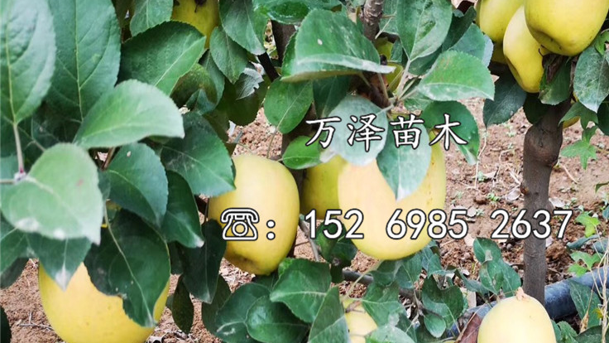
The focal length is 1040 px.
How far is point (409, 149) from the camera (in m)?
0.638
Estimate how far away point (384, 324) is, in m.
0.728
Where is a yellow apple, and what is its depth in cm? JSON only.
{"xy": [92, 315], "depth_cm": 66.1}
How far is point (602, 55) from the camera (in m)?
0.795
